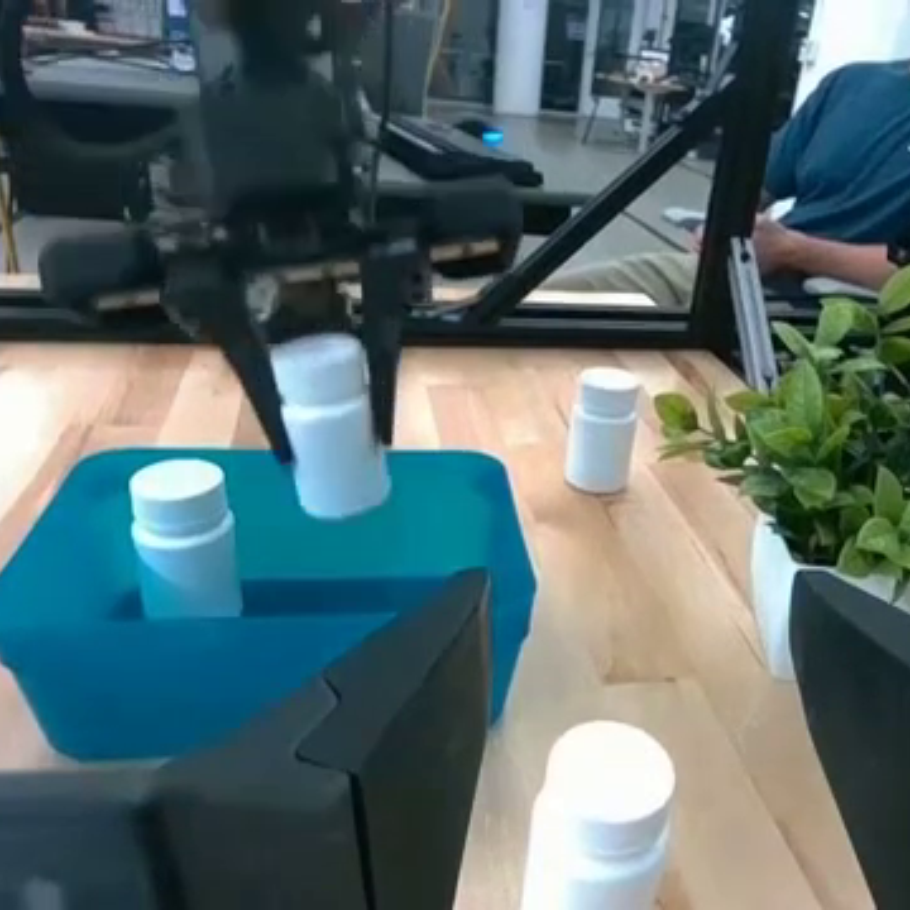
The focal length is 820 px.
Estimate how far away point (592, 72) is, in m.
3.523
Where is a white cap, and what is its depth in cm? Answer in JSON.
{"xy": [610, 772], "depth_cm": 22.7}
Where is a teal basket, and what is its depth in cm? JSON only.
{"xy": [145, 686], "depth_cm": 28.5}
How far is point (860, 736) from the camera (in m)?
0.085
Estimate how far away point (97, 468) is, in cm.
35.7
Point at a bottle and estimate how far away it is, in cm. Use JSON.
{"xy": [600, 820], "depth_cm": 21.5}
